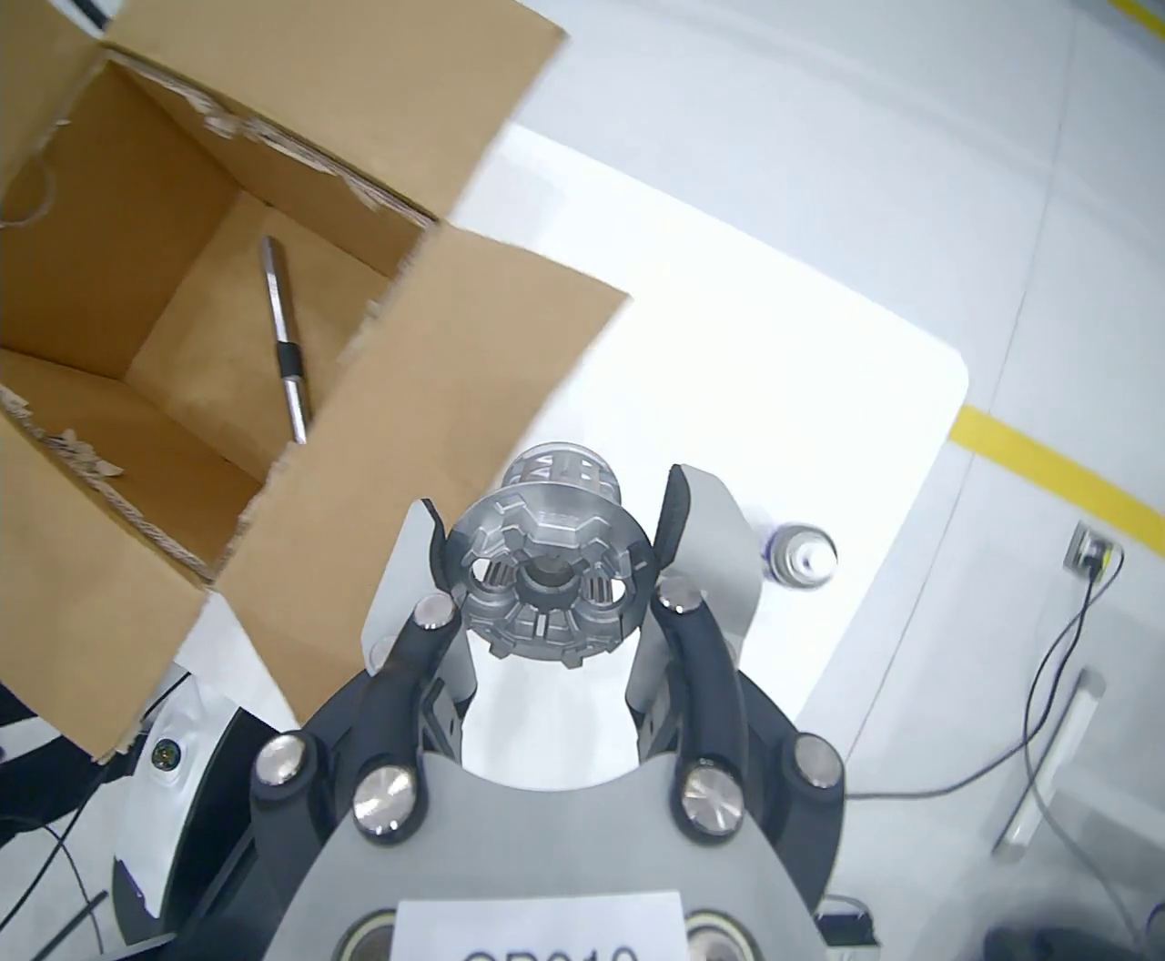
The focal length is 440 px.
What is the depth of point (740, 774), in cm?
6.4
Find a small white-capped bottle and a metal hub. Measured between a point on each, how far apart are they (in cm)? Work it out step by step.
Small white-capped bottle: at (801, 554), depth ≈ 26.7 cm
Metal hub: at (546, 593), depth ≈ 11.9 cm
Gap in the image plane ≈ 15.2 cm
Depth gap = 26.7 - 11.9 = 14.8 cm
Straight-line distance = sqrt(gap in the image plane^2 + depth gap^2) = sqrt(15.2^2 + 14.8^2) = 21.2 cm
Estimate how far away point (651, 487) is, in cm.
38.1
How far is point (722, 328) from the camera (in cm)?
38.3
